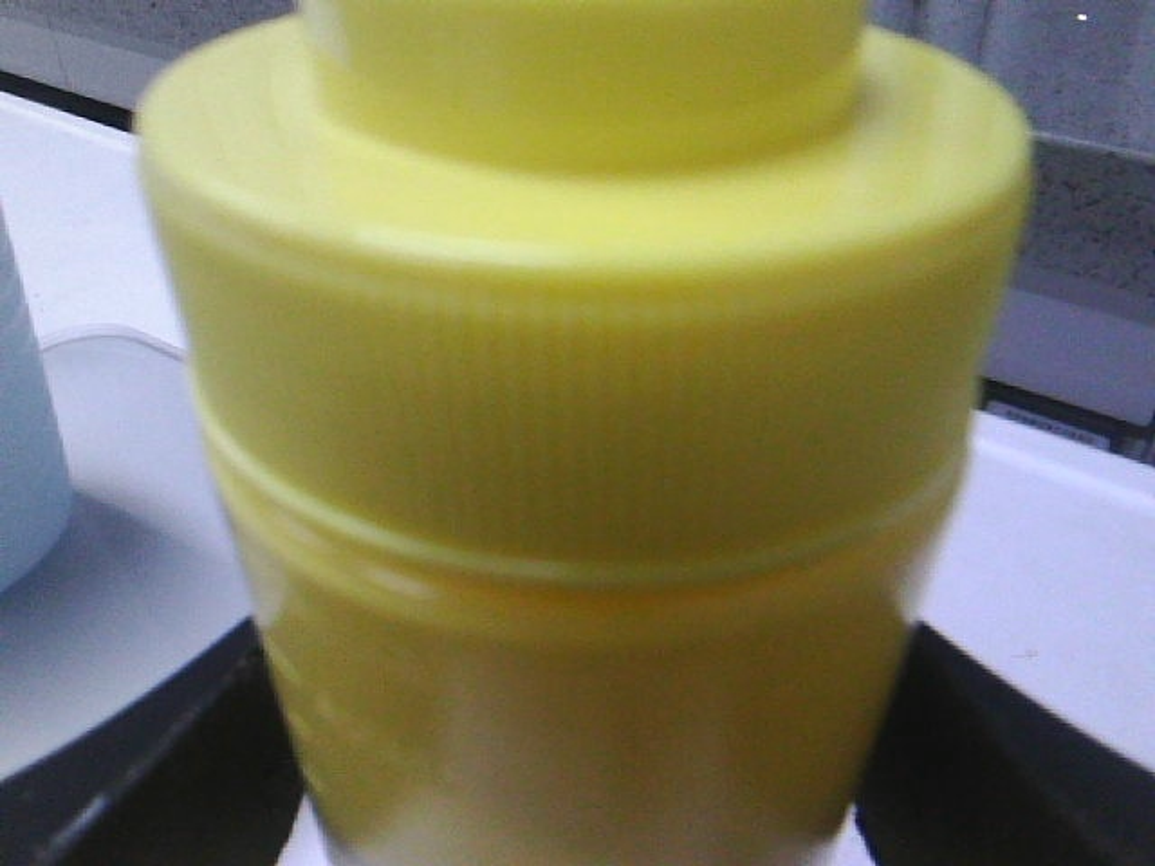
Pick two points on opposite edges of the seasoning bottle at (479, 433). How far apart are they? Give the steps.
Real span ~ 15.1 cm
Endpoints: (204, 433), (966, 433)
Span in the image = 966 - 204 = 762 px
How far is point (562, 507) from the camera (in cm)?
10.6
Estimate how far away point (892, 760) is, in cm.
9.6
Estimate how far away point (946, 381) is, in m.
0.186
